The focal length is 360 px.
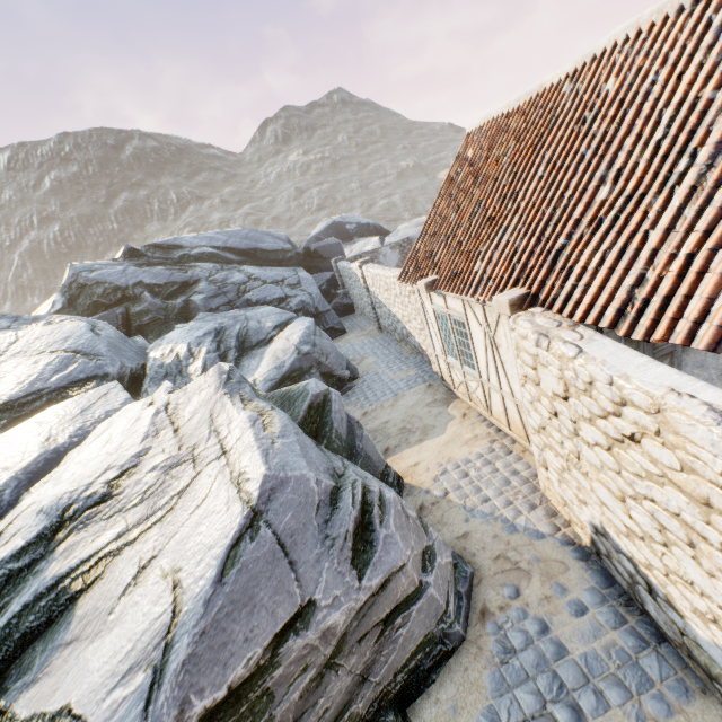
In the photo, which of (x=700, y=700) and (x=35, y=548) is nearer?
(x=700, y=700)

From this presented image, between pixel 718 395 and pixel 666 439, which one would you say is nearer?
pixel 718 395

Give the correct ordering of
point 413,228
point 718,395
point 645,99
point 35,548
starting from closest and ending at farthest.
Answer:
point 718,395 → point 35,548 → point 645,99 → point 413,228

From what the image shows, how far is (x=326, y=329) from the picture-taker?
17562mm

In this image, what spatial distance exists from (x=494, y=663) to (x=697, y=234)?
192 inches

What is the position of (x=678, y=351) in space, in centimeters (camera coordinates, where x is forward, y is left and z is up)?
(407, -358, 11)

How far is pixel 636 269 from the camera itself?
3.75 meters

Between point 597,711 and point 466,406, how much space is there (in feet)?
18.9

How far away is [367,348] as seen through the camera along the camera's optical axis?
14992mm

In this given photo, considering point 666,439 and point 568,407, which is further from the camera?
point 568,407

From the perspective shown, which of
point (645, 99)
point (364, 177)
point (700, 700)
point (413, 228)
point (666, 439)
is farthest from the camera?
point (364, 177)

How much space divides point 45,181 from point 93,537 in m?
104

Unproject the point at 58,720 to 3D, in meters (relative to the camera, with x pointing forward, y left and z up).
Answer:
(2.55, 2.14, -2.54)

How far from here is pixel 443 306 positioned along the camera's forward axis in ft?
26.1

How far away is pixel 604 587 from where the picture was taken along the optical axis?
4.33 meters

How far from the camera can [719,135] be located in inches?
138

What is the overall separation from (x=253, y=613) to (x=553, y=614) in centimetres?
360

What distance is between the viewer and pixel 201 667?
244 cm

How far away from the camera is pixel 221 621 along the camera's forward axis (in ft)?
8.60

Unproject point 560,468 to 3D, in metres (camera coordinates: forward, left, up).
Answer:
(4.84, -2.67, -1.45)

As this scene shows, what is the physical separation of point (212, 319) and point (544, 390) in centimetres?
1258

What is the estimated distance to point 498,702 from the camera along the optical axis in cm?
371

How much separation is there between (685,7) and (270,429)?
7304 mm
